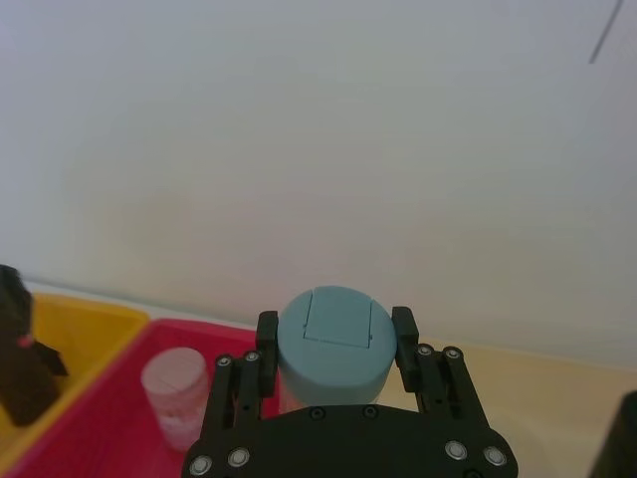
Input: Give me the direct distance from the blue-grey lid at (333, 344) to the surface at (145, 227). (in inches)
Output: 15.2in
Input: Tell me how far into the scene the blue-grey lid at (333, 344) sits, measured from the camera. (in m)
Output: 0.151m
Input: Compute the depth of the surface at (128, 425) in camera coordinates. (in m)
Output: 0.364m
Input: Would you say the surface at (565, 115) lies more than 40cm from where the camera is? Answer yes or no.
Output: no
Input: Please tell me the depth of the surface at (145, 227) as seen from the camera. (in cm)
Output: 47.0cm
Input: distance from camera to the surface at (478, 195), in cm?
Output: 35.4cm
